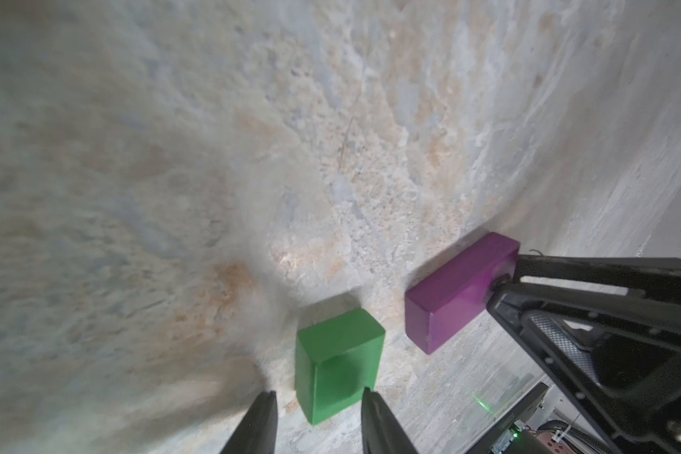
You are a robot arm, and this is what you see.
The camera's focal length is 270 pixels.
Query: Tell me the distance from the viewpoint to the green block @ (338, 342). (in millimeters) Reply in plain English.
Result: The distance between the camera and the green block @ (338, 342) comes out to 86 mm.
Query: Is the green block @ (338, 342) small enough across to fit a 70 mm opening? Yes or no?
Result: Yes
